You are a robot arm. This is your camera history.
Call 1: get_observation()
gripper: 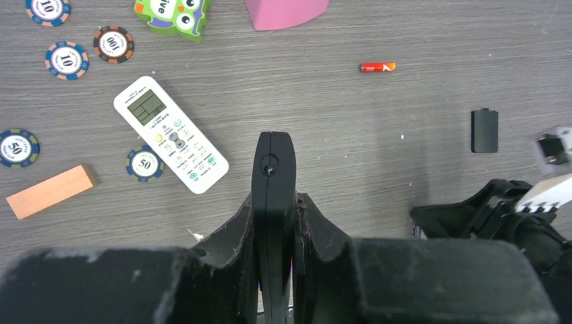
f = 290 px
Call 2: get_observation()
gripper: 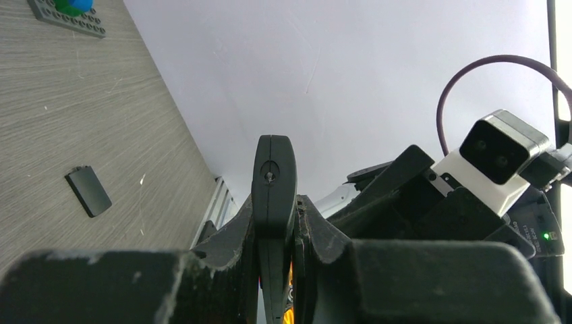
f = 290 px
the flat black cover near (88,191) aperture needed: 33 millimeters
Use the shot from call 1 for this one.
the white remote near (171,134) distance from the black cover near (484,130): 396 millimeters
